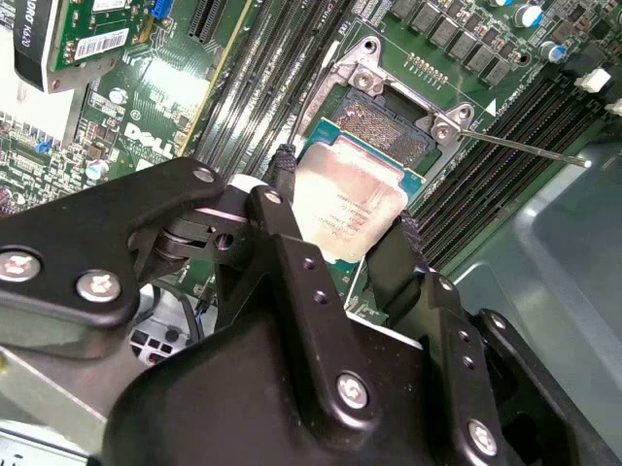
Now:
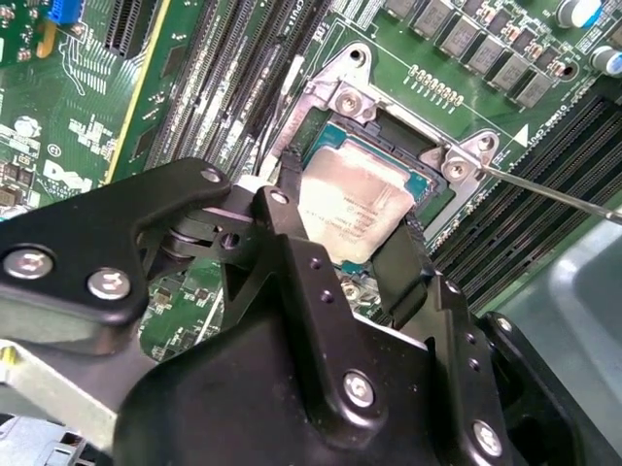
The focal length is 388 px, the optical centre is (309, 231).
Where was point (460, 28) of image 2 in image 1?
[444, 26]
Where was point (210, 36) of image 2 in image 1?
[263, 29]
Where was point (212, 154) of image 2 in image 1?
[259, 117]
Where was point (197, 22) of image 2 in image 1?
[257, 18]
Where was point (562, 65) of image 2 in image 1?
[518, 54]
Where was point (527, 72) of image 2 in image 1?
[493, 59]
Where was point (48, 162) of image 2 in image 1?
[129, 124]
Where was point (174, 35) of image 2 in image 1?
[244, 27]
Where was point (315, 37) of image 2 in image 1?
[340, 31]
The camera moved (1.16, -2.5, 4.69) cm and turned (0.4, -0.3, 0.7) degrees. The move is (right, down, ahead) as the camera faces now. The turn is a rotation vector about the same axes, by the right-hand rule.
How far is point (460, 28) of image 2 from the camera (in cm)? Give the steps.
In image 1: (444, 26)
Lens distortion: small
Corrected for the turn = (444, 26) rotated by (-0.4, 0.3, -0.7) degrees = (443, 27)
Parallax in x = 443 − 460 = -17 px
Pixels from centre = 443 − 309 = 134 px
Depth = (focal length × move right − pixels from centre × move ahead) / parallax = (388 × 1.16 − 134 × 4.69) / (-17) = (450.08 − 628.46) / (-17) = -178.38 / (-17) = 10.5 cm
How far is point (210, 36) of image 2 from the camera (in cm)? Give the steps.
In image 1: (263, 29)
Lens distortion: small
Corrected for the turn = (263, 29) rotated by (-0.4, 0.3, -0.7) degrees = (263, 33)
Parallax in x = 263 − 210 = 53 px
Pixels from centre = 263 − 309 = -46 px
Depth = (focal length × move right − pixels from centre × move ahead) / parallax = (388 × 1.16 − (-46) × 4.69) / 53 = (450.08 − (-215.74)) / 53 = 665.82 / 53 = 12.6 cm
